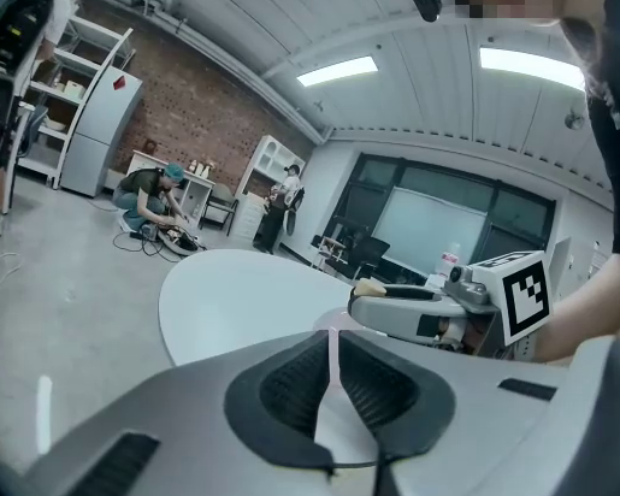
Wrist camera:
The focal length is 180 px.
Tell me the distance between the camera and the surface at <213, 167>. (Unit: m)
2.83 m.
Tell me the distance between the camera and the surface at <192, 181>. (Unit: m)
2.46 m.
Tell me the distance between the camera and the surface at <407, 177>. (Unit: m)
2.84 m.
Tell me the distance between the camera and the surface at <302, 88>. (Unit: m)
2.58 m.
